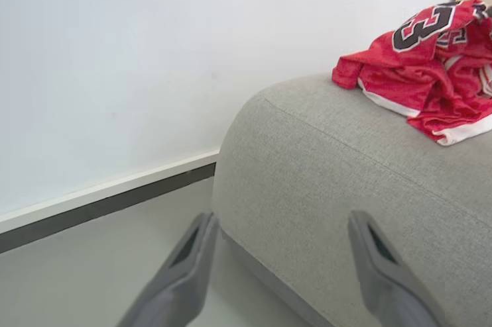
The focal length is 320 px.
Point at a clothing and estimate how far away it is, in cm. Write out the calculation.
Position in the image: (438, 69)
Edge pixels: (409, 19), (454, 143)
Apparent size = sqrt((454 - 409)^2 + (143 - 19)^2) = 132 px
Physical size: about 15.3 cm
Depth = focal length * physical size / apparent size = 320 * 15.3 / 132 = 37.1 cm
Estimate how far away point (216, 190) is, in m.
0.50
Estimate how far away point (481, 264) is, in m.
0.30
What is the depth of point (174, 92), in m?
0.61
